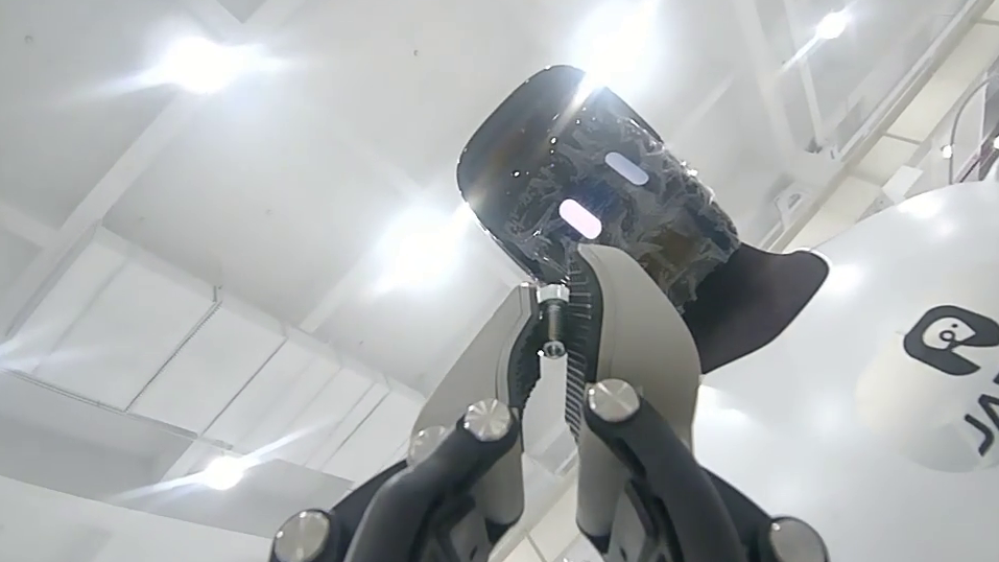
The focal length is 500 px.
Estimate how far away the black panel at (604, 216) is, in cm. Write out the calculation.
Actual size ≈ 20.5 cm
Edge pixels: (497, 108), (690, 302)
Size in the image = √((690 - 497)² + (302 - 108)²) = 274 px
Depth = focal length × actual size / size in the image = 500 × 20.5 / 274 = 37.4 cm
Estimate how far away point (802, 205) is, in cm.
488.9
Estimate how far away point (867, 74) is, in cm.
453.6
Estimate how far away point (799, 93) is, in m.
4.435
